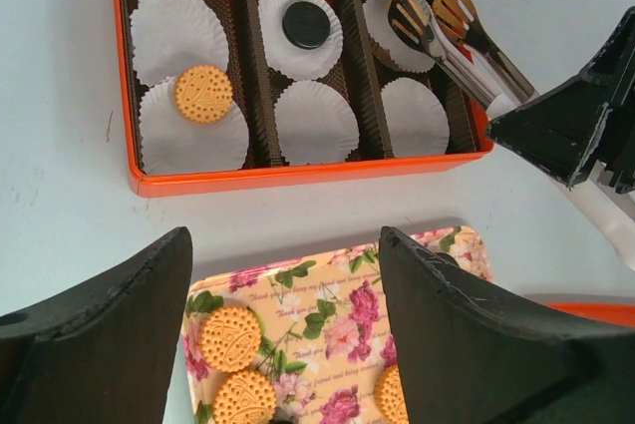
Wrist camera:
Horizontally speaking, would a leftward step take the gripper away from the golden cookie near (244,401)?
A: No
B: Yes
A
Quick check: is the orange box near (151,185) more than 10 centimeters away from the fingertips on the gripper, as the crow flies?
A: No
B: Yes
B
To be placed on the golden cookie near (244,401), does the orange box near (151,185) have to go down or up in the frame?
A: up
B: down
B
